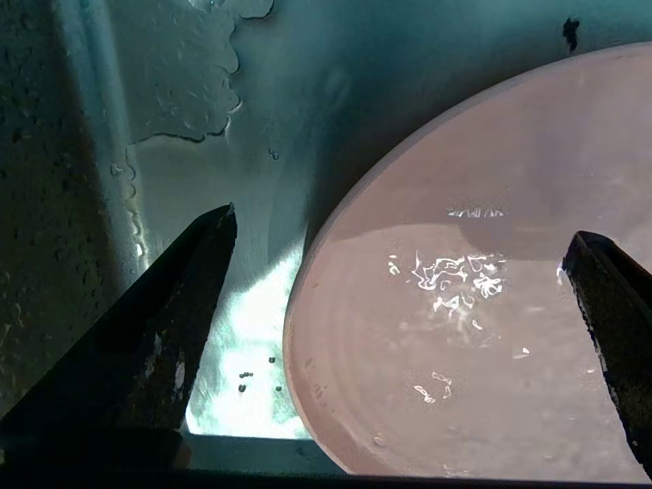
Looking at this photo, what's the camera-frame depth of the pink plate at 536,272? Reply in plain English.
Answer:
Looks like 5.4 in.
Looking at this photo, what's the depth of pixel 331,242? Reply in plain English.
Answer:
Looks like 4.8 in.
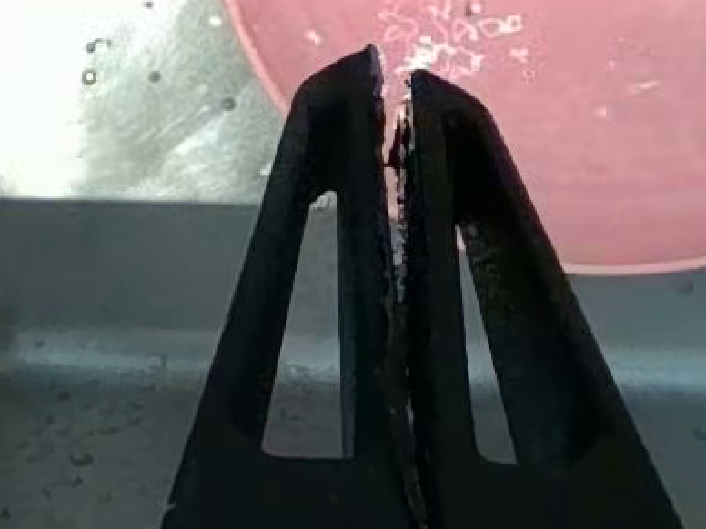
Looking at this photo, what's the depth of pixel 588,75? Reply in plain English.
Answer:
Looks like 10.5 in.
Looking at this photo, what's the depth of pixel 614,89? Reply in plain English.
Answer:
Looks like 10.6 in.
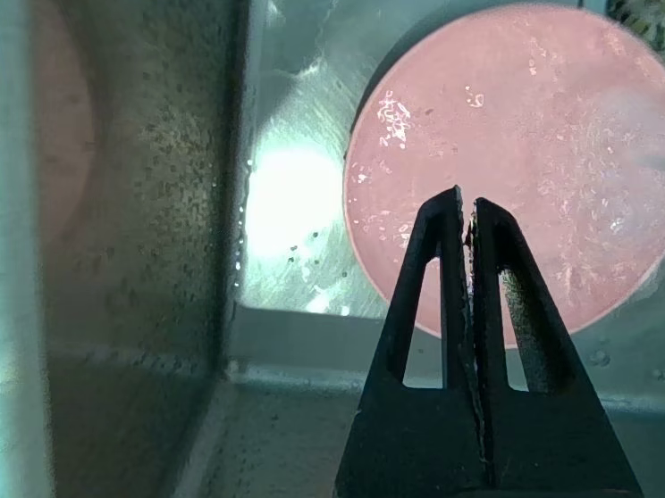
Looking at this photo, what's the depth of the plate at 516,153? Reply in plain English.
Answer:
Looks like 12.5 in.
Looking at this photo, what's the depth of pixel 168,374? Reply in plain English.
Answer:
Looks like 10.9 in.
